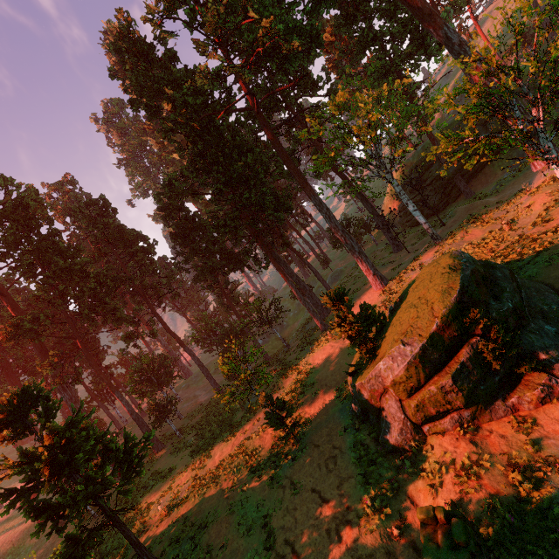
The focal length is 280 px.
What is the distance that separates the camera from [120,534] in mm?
20141

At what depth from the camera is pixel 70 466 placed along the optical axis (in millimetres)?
12445

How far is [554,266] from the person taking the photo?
12.3m

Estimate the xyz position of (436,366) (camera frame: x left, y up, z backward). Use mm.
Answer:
(-5732, -3177, -10219)

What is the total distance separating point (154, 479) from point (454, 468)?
23.7 m

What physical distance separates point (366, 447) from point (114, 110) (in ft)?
261

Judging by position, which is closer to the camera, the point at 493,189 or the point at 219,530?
the point at 219,530

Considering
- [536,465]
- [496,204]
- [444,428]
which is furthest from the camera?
[496,204]

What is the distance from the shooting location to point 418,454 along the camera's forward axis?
1120cm

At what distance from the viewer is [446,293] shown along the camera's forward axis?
10047mm

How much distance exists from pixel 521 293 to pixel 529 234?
7539 mm

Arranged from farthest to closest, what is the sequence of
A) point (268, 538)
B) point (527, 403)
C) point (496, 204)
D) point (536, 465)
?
1. point (496, 204)
2. point (268, 538)
3. point (527, 403)
4. point (536, 465)

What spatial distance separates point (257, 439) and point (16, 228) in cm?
3138

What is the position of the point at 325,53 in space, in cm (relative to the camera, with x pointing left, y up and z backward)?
(-817, 4024, -4981)

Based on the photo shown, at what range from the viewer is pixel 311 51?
24.0 m

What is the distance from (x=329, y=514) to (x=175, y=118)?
32.1m

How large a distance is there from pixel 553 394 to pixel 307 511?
1036cm

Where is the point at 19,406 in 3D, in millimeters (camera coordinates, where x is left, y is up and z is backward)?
(12013, -5875, -12922)

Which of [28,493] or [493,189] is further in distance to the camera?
[493,189]

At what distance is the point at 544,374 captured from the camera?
9.48 metres

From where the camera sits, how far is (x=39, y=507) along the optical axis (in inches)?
506

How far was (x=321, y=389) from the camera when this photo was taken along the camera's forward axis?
1948 cm

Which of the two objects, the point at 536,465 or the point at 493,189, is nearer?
the point at 536,465
